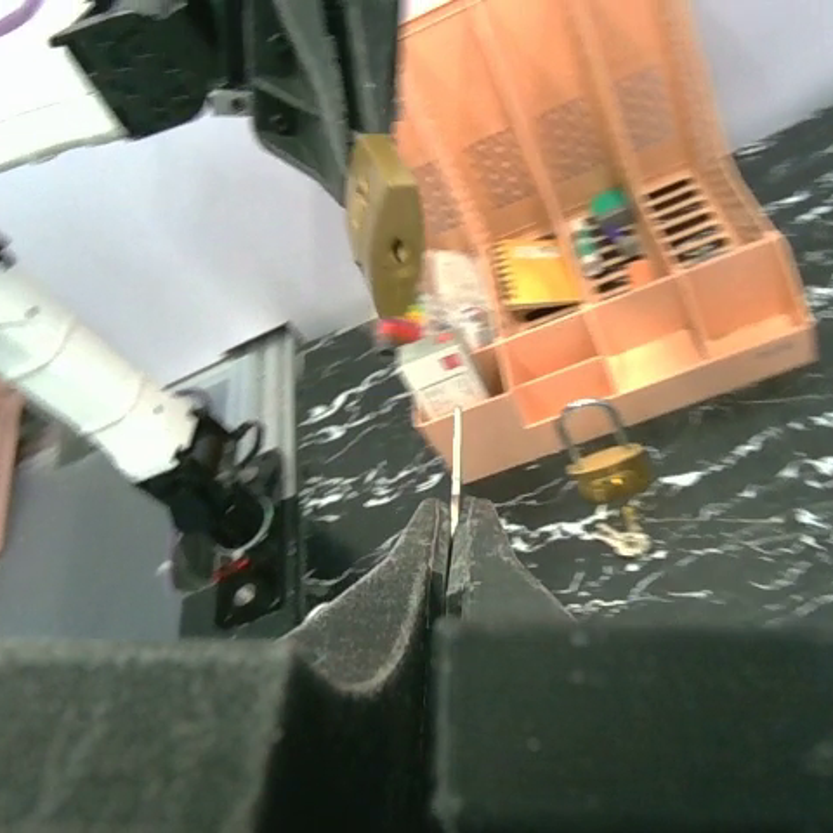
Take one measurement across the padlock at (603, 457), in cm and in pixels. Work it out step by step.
Actual size ≈ 9.5 cm
Opposite edges: (568, 404), (630, 498)
Size in the image = √((630 − 568)² + (498 − 404)²) = 113 px
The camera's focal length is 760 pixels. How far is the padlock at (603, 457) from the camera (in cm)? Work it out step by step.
Depth = focal length × actual size ÷ size in the image = 760 × 9.5 ÷ 113 = 63.9 cm
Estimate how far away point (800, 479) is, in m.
0.564
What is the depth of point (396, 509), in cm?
70.0
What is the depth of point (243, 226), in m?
0.847
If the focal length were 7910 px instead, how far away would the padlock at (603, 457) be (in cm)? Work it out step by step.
Depth = focal length × actual size ÷ size in the image = 7910 × 9.5 ÷ 113 = 665.0 cm
